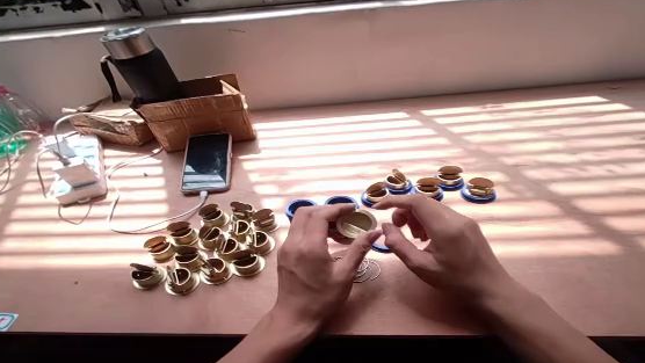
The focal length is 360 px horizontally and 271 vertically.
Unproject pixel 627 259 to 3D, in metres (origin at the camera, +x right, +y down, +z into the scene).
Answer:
(0.324, 0.112, 0.409)

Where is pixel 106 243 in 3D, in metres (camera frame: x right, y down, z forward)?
(-0.301, 0.114, 0.478)

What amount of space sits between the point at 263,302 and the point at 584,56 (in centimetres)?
78.9

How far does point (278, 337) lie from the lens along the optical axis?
30.6 centimetres

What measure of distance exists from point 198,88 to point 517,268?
57.4 cm

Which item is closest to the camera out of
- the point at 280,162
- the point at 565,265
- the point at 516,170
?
the point at 565,265

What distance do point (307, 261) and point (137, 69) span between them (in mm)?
488

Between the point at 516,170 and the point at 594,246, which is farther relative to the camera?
the point at 516,170

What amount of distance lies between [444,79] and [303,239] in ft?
1.897

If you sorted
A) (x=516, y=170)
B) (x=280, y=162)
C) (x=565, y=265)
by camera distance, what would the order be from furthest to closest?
(x=280, y=162) > (x=516, y=170) > (x=565, y=265)

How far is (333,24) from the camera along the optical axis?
66.0 cm

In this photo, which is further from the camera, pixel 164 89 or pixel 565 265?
pixel 164 89

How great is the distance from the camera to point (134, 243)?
0.474 metres

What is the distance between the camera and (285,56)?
697 mm

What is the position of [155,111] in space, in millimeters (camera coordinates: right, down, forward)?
(-280, -153, 598)

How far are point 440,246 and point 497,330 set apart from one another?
11.2 cm

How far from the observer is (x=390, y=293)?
0.385 m

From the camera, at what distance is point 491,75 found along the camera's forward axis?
29.11 inches

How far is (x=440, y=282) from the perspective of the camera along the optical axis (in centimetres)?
32.7

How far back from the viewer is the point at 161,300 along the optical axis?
396mm

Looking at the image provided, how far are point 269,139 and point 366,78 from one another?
0.807 feet

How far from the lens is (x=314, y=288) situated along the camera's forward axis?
1.064 ft
